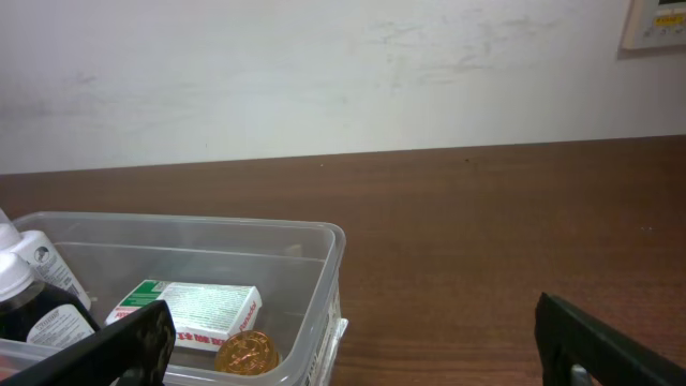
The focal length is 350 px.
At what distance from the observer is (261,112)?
61.3cm

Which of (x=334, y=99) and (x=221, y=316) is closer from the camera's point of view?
(x=221, y=316)

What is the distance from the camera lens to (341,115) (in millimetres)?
601

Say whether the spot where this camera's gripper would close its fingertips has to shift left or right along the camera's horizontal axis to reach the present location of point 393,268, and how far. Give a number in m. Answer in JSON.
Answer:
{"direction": "right", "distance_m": 0.056}

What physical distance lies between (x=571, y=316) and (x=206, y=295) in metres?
0.292

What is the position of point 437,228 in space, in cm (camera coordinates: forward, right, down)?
(41.3, 11.6, 4.4)

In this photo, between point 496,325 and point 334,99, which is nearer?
point 496,325

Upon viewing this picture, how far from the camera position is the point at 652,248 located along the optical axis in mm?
347

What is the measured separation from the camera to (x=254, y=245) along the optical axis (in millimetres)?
289

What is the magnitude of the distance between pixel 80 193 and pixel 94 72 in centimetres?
21.6

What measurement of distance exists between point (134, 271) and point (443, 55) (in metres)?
0.505

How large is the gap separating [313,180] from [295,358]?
391 millimetres

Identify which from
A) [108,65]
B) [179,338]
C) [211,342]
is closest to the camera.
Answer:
[179,338]

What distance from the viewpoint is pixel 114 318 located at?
0.294 meters

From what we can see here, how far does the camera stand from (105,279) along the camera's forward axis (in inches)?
14.17

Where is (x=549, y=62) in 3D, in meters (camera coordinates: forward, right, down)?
(0.522, 0.317, -0.195)

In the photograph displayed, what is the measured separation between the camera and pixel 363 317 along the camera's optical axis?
310 millimetres

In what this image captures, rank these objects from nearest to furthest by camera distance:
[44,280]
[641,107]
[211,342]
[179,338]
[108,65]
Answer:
[179,338] → [211,342] → [44,280] → [641,107] → [108,65]

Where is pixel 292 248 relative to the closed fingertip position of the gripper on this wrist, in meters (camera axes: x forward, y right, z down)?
(0.184, -0.038, 0.010)

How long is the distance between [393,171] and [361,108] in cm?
12.5

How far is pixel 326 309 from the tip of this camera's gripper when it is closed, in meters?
0.131

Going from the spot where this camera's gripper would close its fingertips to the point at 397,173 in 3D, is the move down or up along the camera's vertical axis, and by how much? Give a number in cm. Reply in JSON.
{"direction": "up", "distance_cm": 6.4}

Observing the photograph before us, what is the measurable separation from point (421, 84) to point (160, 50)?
0.439 metres

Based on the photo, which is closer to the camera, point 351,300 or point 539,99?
point 351,300

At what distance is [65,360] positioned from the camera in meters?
0.061

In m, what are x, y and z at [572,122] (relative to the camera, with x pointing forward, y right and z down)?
(0.560, 0.378, -0.112)

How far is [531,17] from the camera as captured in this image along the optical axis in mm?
496
